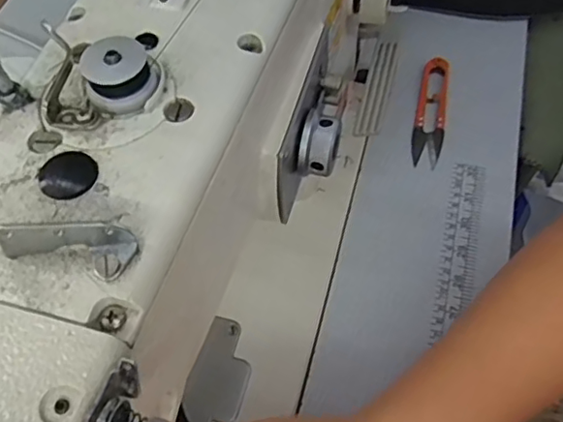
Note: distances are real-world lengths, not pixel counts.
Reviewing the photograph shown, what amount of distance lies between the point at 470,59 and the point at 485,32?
4.7cm

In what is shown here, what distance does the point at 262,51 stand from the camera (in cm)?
25.3

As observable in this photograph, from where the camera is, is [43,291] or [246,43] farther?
[246,43]

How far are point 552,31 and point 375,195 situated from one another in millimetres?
284

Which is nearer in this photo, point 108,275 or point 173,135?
point 108,275

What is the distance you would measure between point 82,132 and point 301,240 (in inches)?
10.05

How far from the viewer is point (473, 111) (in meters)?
0.529

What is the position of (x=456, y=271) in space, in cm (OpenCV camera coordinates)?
(13.1, 4.5, 44.0)

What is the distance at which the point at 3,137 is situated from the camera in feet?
0.745

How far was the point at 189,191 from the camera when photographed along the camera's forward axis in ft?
0.701

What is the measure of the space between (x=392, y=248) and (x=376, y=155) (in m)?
0.090

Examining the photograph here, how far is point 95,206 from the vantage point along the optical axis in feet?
0.682

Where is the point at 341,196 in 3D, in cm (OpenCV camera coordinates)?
(4.8, -1.1, 47.5)

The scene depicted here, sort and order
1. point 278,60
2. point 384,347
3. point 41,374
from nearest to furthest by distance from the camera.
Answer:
point 41,374 → point 278,60 → point 384,347

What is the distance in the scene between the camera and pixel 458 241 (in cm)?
45.3

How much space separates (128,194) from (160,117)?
0.119ft

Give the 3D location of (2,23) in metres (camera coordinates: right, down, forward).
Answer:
(-0.291, -0.196, 0.615)

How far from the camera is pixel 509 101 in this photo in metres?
0.544

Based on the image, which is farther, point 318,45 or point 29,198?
point 318,45

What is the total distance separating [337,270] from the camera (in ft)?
1.447

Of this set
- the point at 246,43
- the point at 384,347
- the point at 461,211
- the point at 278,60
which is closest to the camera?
the point at 246,43

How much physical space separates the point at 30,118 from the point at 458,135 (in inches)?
14.76

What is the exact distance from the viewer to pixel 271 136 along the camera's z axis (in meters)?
0.291
